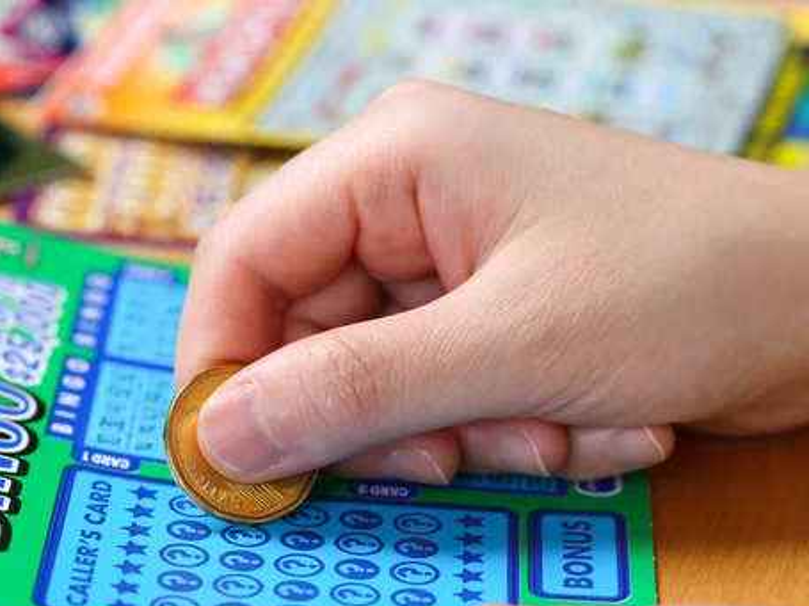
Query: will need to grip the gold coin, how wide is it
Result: 2.6 centimetres
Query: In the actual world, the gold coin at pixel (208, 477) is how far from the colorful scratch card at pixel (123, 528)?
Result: 1.7 centimetres
